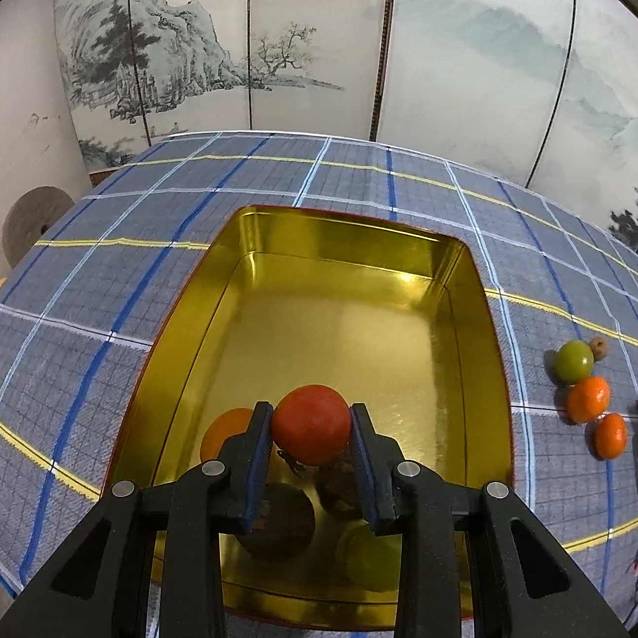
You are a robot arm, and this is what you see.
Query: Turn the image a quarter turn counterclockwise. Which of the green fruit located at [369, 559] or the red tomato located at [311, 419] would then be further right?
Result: The green fruit.
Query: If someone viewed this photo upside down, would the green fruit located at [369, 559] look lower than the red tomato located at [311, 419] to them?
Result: No.
